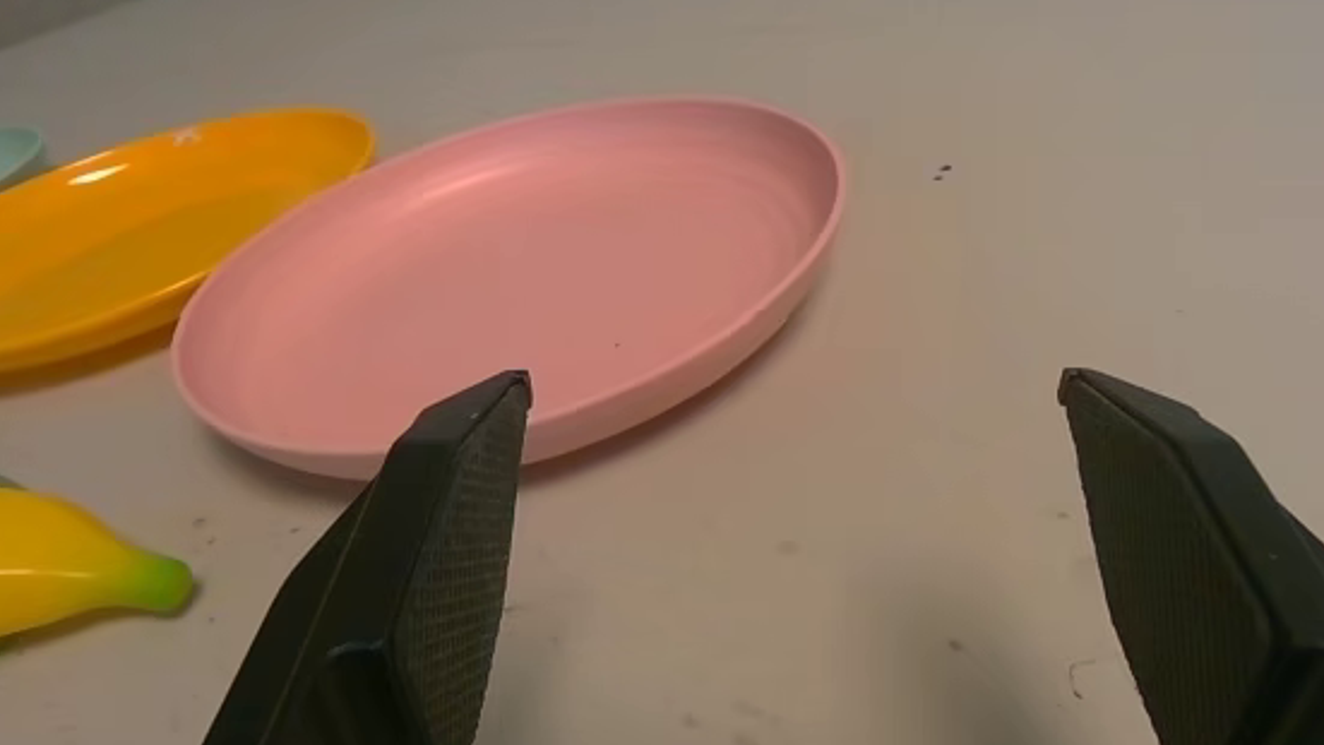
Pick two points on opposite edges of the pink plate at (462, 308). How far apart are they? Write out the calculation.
Actual size: about 18.0 cm
Edges: (184, 396), (845, 189)
Size in the image = sqrt((845 - 184)^2 + (396 - 189)^2) = 693 px
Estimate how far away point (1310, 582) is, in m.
0.08
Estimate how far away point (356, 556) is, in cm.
8.9
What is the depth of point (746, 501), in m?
0.21
